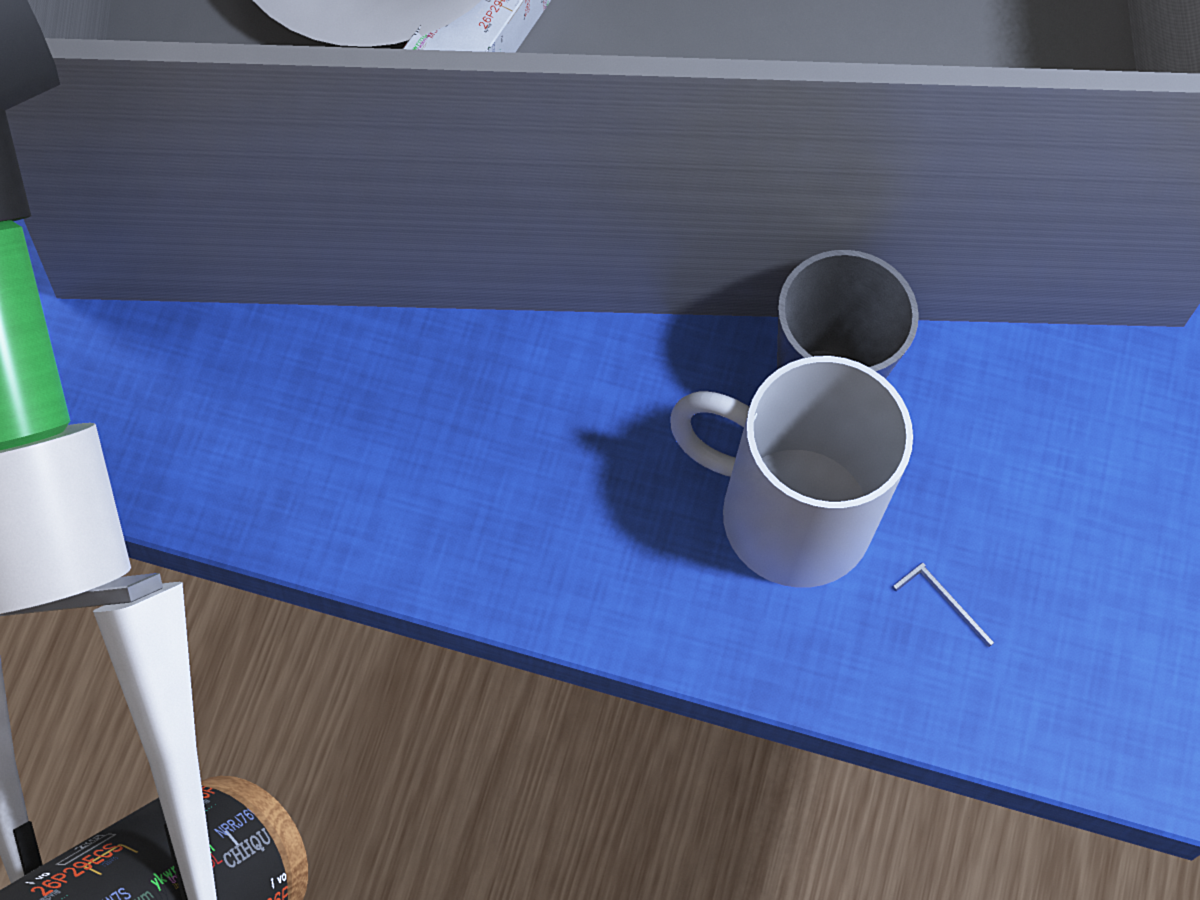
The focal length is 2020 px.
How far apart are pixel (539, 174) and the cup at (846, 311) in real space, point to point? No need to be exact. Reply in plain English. Approximately 19 cm.
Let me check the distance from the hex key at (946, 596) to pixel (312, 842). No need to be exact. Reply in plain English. About 79 cm apart.
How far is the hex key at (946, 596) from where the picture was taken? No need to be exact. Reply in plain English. The hex key at (946, 596) sits about 101 cm away.
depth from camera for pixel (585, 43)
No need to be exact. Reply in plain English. Roughly 114 cm.
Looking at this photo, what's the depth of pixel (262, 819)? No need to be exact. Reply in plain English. Its depth is about 78 cm.
